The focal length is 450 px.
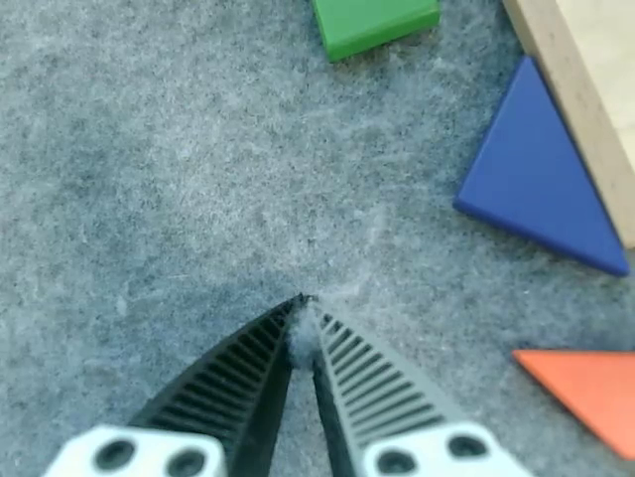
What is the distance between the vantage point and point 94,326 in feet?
0.48

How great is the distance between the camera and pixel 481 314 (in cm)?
12.6

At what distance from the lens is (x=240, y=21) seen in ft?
0.49

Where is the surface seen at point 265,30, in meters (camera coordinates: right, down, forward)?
(-0.017, -0.068, 0.146)

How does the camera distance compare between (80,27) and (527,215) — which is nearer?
(527,215)

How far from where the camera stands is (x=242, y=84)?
14.6 cm

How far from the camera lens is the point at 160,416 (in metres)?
0.08

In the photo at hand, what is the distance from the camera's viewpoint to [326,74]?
0.14m

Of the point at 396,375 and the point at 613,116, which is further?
the point at 613,116

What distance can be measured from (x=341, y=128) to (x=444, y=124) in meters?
0.03

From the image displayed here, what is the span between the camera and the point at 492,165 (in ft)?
0.39

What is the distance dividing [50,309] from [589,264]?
6.46 inches

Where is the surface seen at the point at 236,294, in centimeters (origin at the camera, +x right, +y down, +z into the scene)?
(-2.5, 1.7, 13.9)

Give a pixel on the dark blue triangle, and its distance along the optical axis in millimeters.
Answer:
[536, 183], 118 millimeters

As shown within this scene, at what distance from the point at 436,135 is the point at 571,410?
0.08 meters

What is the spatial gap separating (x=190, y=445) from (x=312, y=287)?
0.226ft

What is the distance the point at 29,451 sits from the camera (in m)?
0.15

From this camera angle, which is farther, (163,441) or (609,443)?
(609,443)
